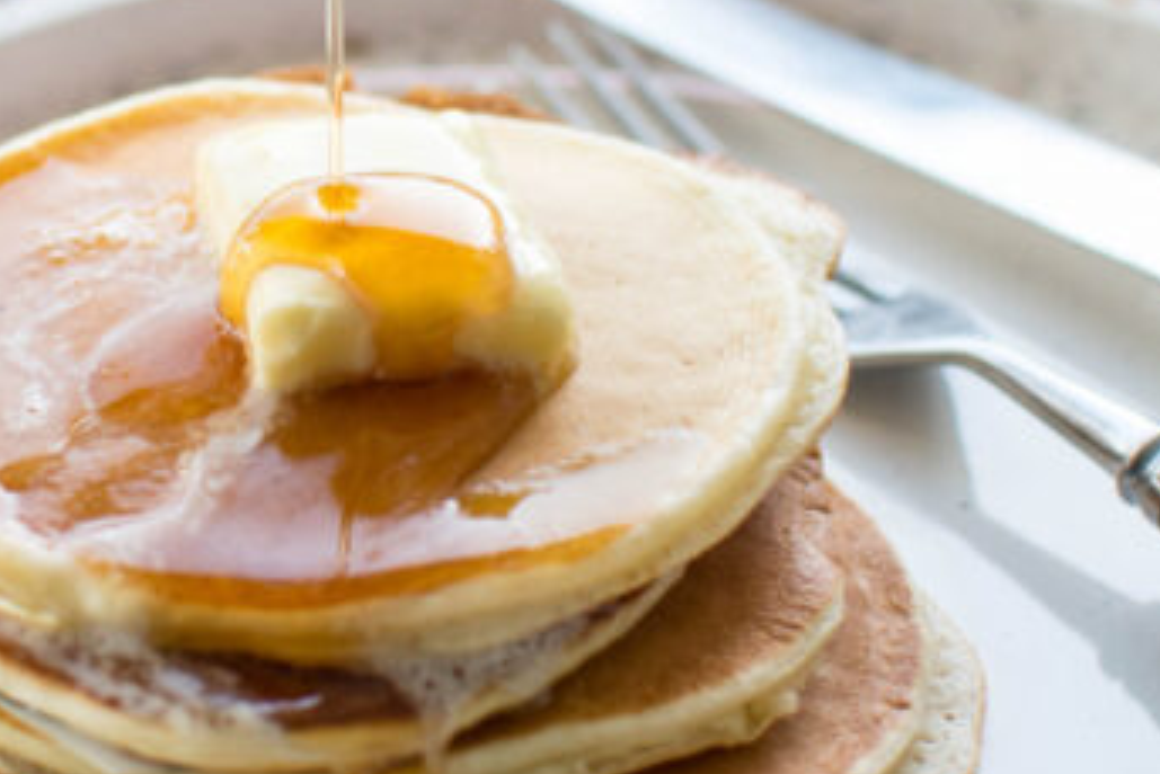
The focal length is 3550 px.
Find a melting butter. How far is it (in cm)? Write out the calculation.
Location: (377, 255)
Edge pixels: (197, 194), (573, 322)
Span in the image = √((573 − 197)² + (322 − 194)²) = 397 px
Physical span ≈ 3.8 cm
Depth = focal length × physical span ÷ span in the image = 3550 × 3.8 ÷ 397 = 34.0 cm
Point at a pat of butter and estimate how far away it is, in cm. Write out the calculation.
Location: (333, 312)
Edge pixels: (197, 184), (573, 329)
Span in the image = √((573 − 197)² + (329 − 184)²) = 403 px
Physical span ≈ 3.8 cm
Depth = focal length × physical span ÷ span in the image = 3550 × 3.8 ÷ 403 = 33.5 cm
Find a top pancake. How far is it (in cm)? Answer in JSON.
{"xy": [350, 488], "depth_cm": 32.5}
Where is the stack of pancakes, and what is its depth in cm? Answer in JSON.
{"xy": [380, 559], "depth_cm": 31.8}
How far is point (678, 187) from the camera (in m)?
0.372
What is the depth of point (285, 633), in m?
0.316
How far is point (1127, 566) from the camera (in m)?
0.363
